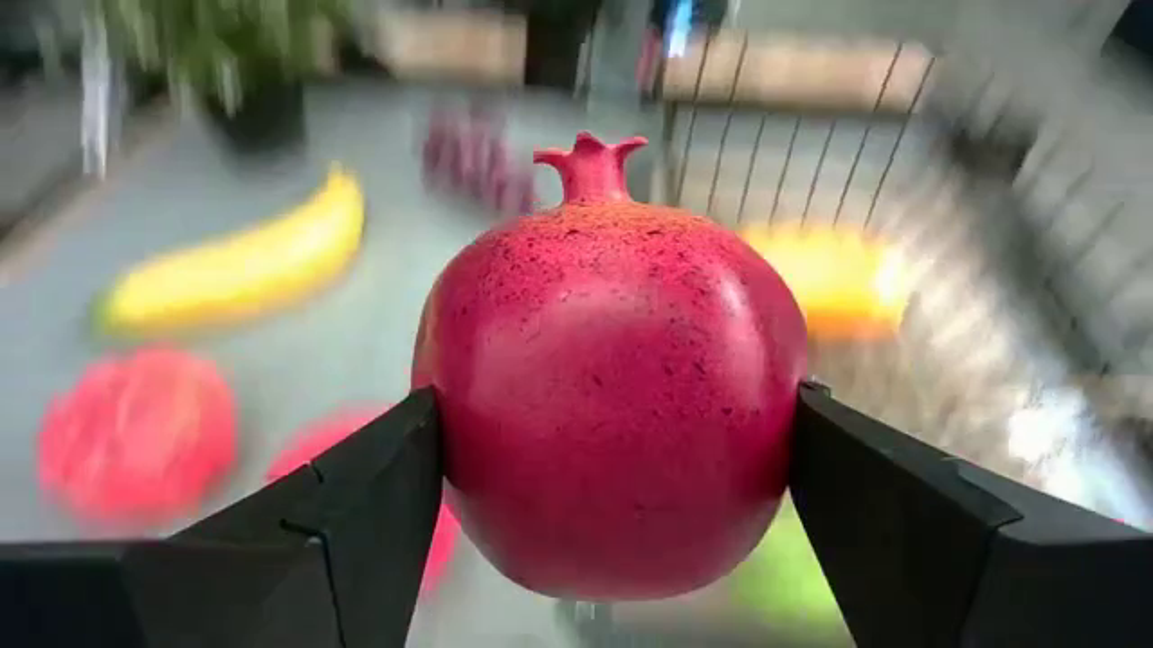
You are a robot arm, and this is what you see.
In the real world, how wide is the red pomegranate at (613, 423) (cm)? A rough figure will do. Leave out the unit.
7
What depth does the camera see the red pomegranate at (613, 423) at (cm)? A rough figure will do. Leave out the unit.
9
